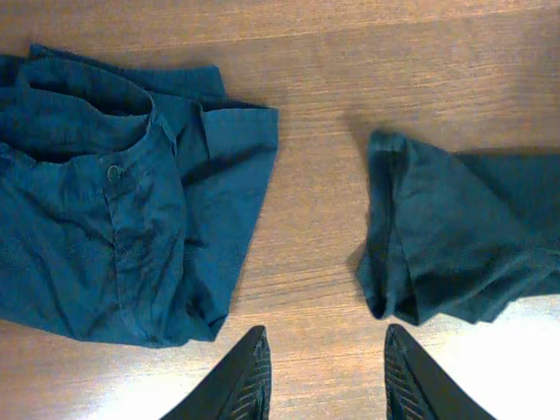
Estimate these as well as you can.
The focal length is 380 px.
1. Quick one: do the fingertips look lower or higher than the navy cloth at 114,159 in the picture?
lower
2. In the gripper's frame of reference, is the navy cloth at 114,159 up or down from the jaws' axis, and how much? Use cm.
down 3.1 cm
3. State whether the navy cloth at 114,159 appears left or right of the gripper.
left
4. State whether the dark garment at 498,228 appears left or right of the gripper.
right
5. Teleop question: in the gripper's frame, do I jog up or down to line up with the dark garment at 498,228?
down
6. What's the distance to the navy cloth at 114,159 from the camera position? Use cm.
~32.6 cm
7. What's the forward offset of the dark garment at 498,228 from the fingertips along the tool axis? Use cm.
~25.6 cm
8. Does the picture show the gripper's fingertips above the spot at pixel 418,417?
yes
